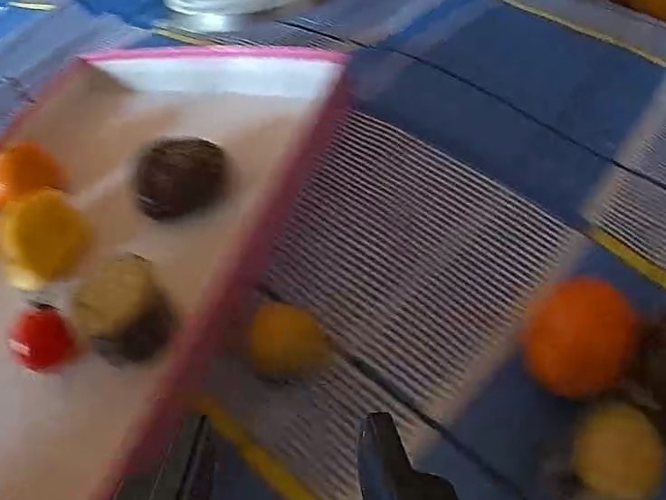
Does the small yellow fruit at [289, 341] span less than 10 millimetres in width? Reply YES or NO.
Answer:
NO.
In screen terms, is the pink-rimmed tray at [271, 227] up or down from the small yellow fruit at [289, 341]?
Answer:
up
